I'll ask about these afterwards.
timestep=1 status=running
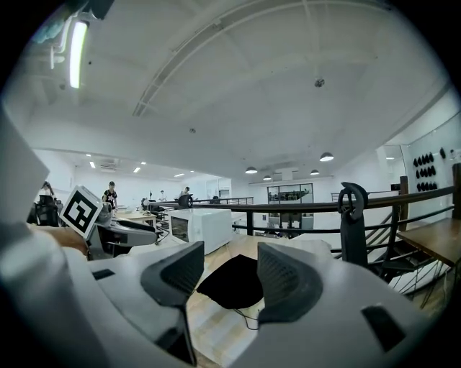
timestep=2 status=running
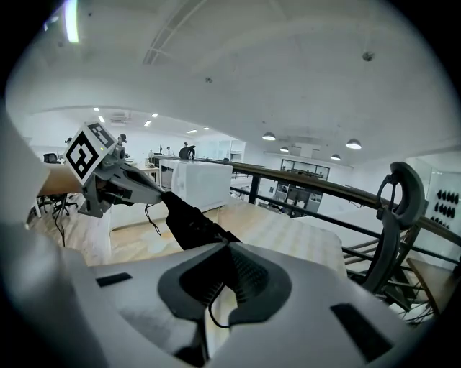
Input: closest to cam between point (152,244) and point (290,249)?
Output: Point (152,244)
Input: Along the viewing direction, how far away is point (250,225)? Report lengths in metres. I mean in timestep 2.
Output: Approx. 0.50 meters
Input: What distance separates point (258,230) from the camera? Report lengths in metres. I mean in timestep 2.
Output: Approx. 0.47 meters
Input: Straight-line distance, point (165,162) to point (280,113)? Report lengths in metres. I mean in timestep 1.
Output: Approx. 3.58 meters
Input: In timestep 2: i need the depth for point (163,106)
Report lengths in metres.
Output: Approx. 2.10 meters
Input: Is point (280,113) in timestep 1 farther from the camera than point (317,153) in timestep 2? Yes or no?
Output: No
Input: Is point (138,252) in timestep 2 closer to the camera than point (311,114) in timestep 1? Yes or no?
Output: Yes
